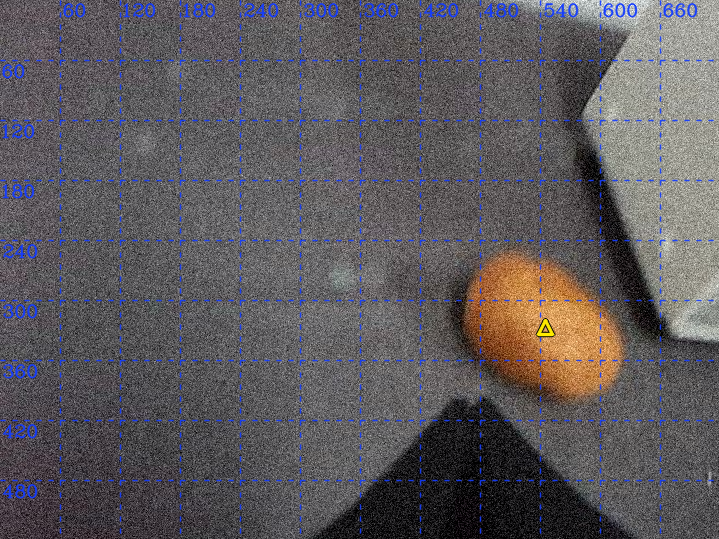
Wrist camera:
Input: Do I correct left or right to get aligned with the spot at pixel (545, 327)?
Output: right
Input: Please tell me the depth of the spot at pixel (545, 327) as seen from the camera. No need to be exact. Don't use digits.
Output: forty-five centimetres
